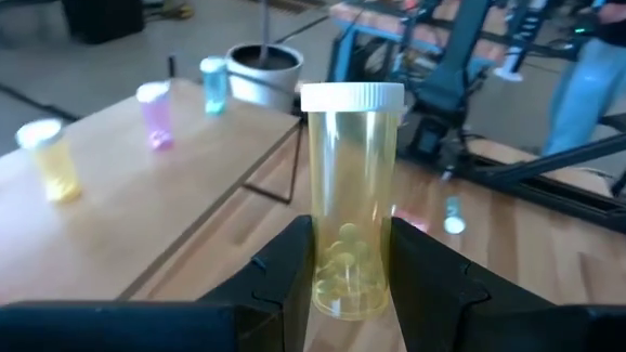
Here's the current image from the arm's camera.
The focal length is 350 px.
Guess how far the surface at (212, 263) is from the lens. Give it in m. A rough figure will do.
0.44 meters
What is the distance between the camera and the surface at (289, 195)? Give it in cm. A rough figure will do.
55 centimeters
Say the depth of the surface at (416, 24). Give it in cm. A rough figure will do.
155 centimeters
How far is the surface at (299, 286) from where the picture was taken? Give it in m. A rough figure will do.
0.07 meters
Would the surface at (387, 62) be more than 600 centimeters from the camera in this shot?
nope
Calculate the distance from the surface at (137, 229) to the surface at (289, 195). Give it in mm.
292 millimeters
